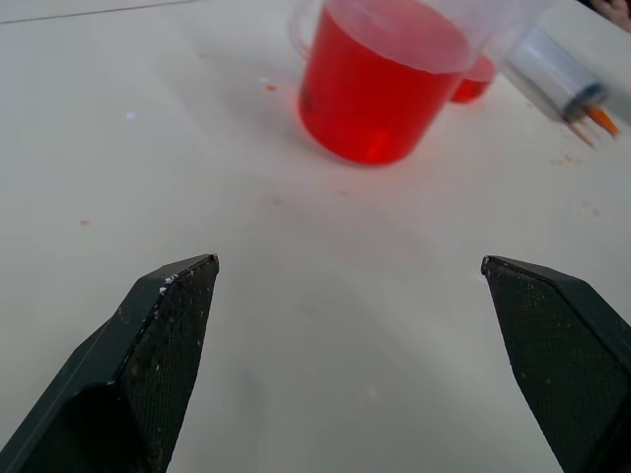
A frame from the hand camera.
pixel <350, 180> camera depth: 227 millimeters
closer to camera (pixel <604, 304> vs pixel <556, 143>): pixel <604, 304>
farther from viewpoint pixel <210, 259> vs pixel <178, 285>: pixel <210, 259>
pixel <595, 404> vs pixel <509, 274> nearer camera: pixel <595, 404>
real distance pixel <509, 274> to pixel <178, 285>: 74 millimeters
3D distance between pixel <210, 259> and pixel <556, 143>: 317 millimeters
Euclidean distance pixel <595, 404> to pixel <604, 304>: 18 millimeters
